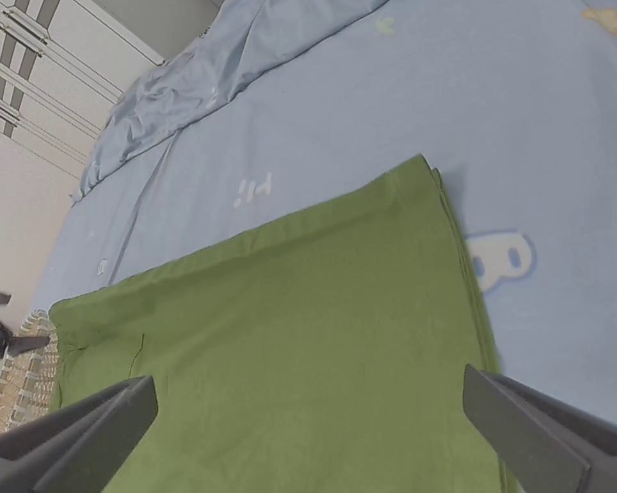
camera range to the surface at (314, 134):
30.4 cm
the surface at (356, 358) distance from the surface at (555, 364):
10.1 cm
dist the surface at (330, 424) to the surface at (314, 134):
24.3 cm
Euclidean the surface at (6, 125)–the surface at (68, 279):
180.9 cm
the surface at (6, 125) camera distance:
156.2 cm
less depth (the surface at (555, 364) vs the surface at (68, 279)):
the surface at (555, 364)
the surface at (356, 358) distance to camera:
18.1 cm
